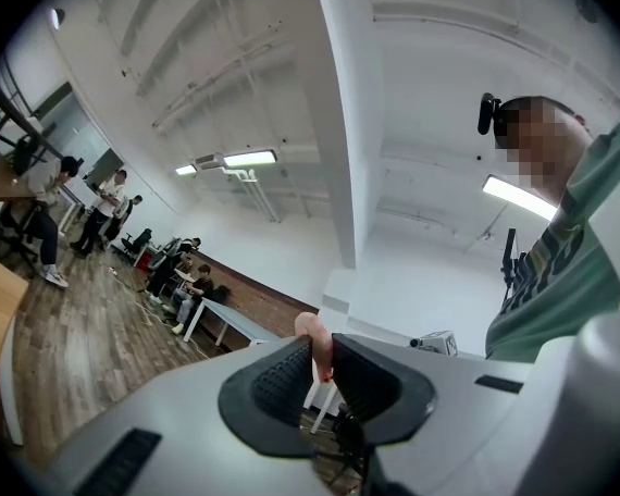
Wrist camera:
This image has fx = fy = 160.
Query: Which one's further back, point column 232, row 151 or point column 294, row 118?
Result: point column 232, row 151
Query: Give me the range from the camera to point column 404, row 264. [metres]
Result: It's roughly 2.31 meters from the lens.
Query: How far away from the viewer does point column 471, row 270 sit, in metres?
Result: It's 1.93 meters away.
